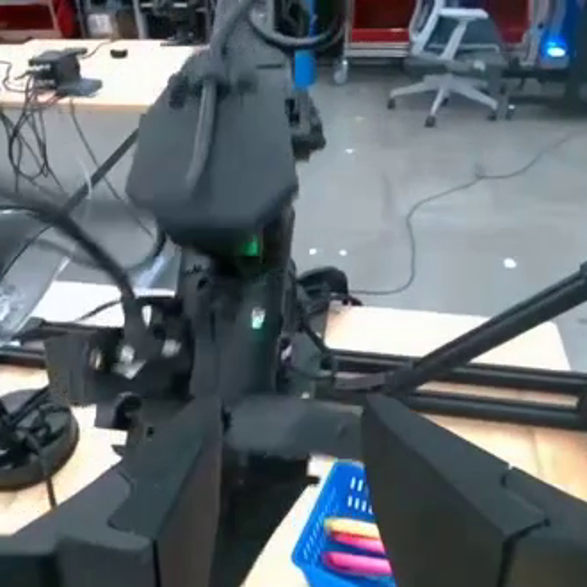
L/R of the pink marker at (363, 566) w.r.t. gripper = right
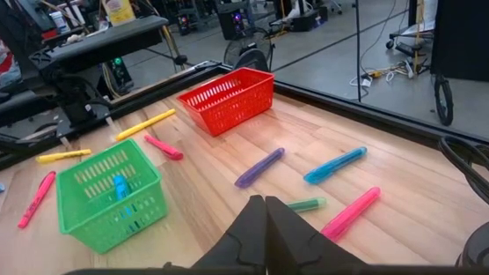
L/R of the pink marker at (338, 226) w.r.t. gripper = right
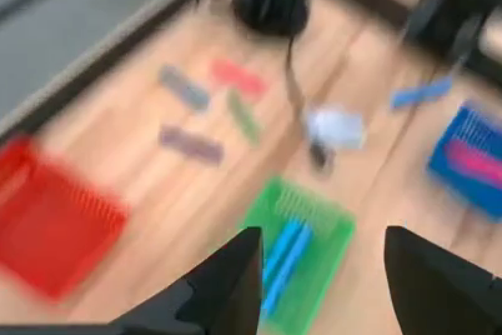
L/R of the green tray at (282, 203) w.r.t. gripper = left
